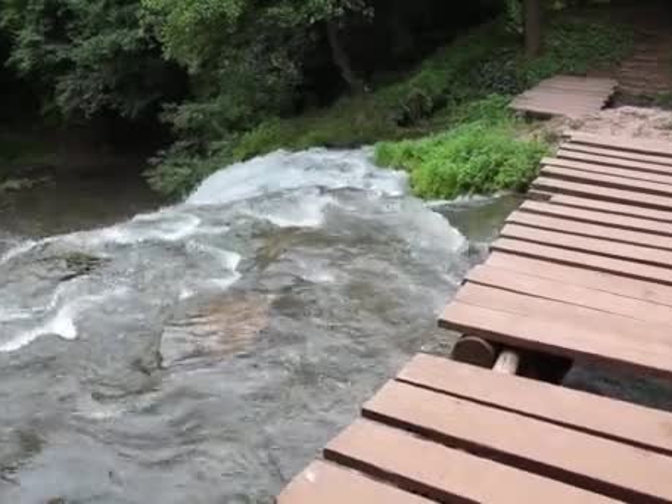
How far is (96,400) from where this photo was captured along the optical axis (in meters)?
4.67

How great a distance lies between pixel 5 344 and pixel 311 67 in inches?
382

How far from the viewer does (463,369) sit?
11.7 feet

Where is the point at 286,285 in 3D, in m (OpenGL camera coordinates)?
(-0.33, -0.22, -5.92)

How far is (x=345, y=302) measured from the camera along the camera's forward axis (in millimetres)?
5615

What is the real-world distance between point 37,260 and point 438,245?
3055 millimetres

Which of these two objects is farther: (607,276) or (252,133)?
(252,133)

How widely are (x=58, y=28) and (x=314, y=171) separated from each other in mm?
9453

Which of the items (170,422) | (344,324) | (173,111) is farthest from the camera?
(173,111)

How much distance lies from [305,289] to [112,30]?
11031 mm

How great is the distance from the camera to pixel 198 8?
11614 mm

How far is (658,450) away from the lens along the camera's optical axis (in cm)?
306

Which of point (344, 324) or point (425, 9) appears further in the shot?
point (425, 9)

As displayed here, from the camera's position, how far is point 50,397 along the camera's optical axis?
186 inches

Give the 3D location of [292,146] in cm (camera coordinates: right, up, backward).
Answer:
(-58, 140, -1185)

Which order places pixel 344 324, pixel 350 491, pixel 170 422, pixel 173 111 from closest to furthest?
pixel 350 491 → pixel 170 422 → pixel 344 324 → pixel 173 111

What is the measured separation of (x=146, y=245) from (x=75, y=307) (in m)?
1.30

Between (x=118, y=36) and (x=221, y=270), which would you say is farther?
(x=118, y=36)

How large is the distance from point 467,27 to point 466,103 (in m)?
3.83

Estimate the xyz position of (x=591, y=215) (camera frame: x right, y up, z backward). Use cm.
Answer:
(160, 23, -566)

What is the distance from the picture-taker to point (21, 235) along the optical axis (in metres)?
13.5

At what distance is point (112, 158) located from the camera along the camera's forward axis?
18406mm

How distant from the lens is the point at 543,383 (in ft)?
11.4
